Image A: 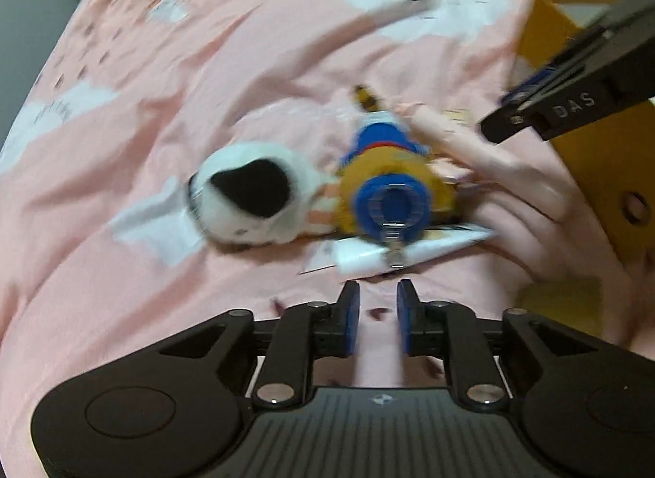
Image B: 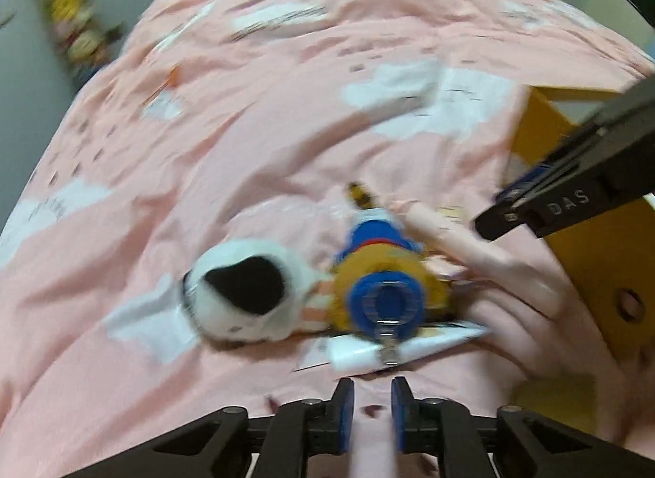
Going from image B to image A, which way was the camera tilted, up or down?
down

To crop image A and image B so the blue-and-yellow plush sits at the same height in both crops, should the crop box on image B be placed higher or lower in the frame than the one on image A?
lower

